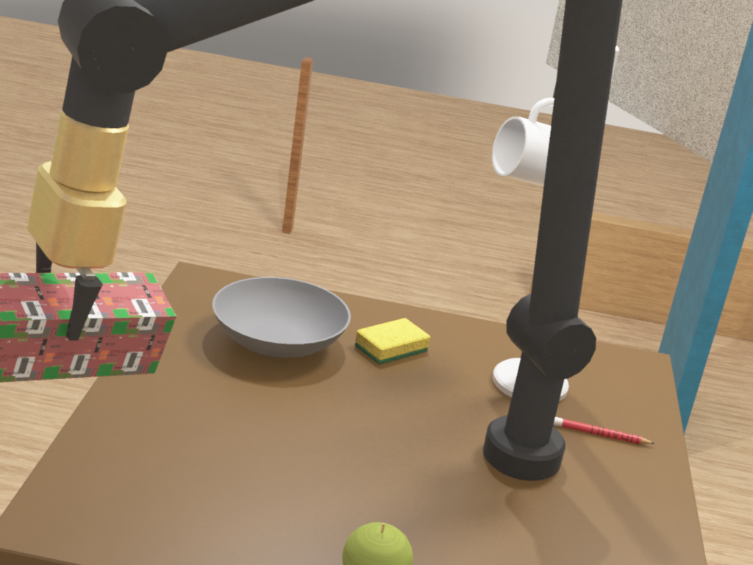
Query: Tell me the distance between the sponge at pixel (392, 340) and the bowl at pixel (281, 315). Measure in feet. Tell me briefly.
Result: I get 0.5 feet.
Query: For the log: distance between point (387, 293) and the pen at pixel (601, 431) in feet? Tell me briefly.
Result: The distance is about 7.8 feet.
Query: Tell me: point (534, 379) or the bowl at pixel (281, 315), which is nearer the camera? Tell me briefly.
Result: Point (534, 379) is closest.
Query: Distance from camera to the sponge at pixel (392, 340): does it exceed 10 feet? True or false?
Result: false
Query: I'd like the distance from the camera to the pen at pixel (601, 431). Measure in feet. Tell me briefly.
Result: 4.8 feet from the camera.
